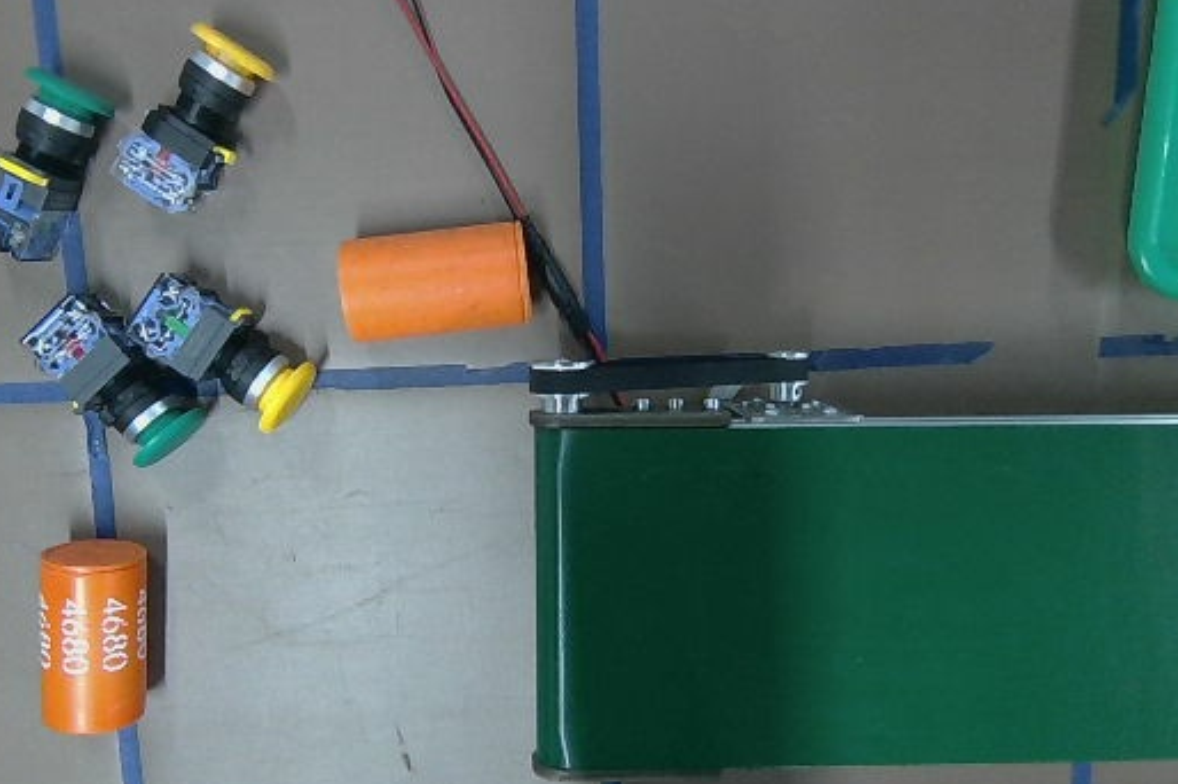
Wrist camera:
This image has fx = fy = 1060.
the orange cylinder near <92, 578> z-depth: 48 centimetres
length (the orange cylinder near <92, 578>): 9 centimetres
